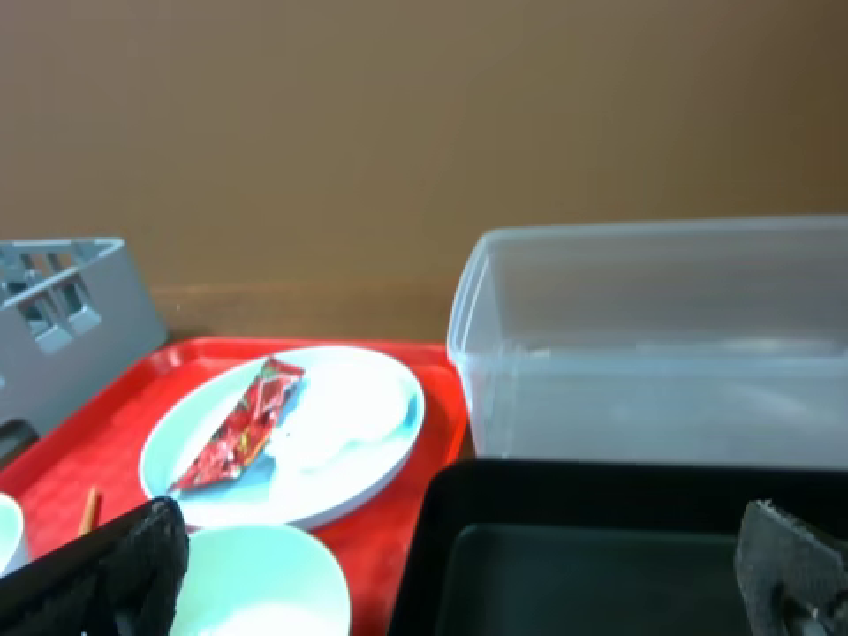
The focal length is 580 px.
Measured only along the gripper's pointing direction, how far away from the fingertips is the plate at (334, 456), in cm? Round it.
23

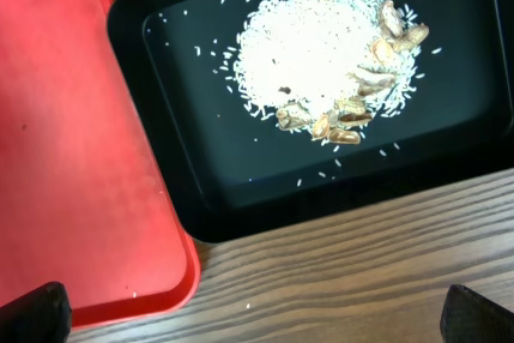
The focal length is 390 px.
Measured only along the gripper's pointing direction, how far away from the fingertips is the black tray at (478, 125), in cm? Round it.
20

